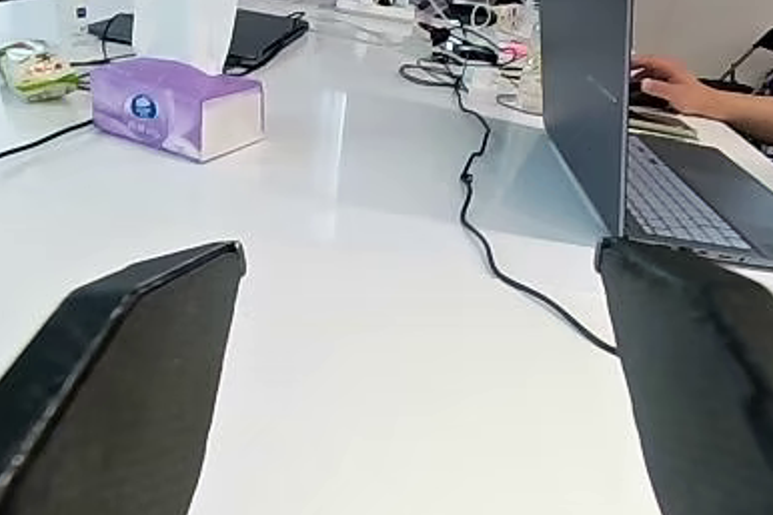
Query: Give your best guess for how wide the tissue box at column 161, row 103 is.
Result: about 0.082 metres
